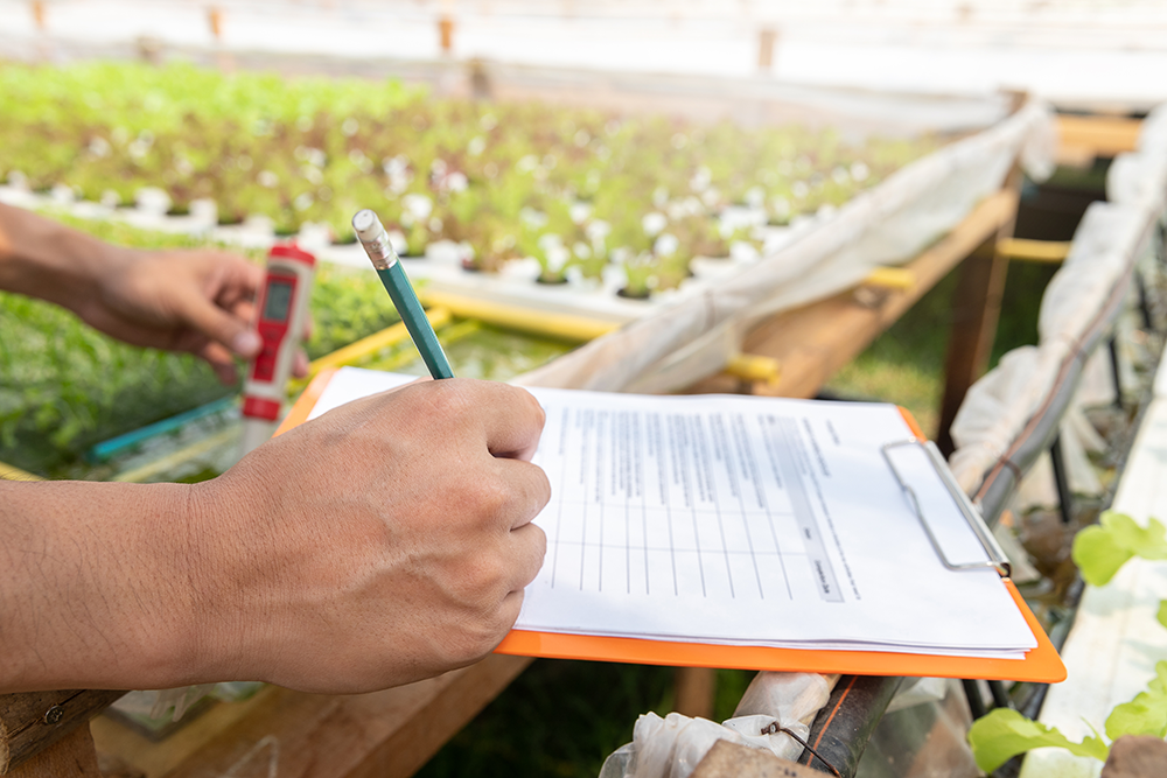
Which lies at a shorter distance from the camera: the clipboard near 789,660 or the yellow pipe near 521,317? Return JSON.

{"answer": "clipboard"}

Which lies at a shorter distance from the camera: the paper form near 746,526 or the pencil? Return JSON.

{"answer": "pencil"}

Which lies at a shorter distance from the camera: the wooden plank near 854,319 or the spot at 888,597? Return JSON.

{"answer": "spot at 888,597"}

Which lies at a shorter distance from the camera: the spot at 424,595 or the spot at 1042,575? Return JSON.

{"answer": "spot at 424,595"}

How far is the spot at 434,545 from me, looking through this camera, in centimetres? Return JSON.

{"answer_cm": 32.9}

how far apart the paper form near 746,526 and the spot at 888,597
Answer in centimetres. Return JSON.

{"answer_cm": 6.2}

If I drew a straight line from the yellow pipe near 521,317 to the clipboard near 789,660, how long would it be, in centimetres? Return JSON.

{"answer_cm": 46.2}

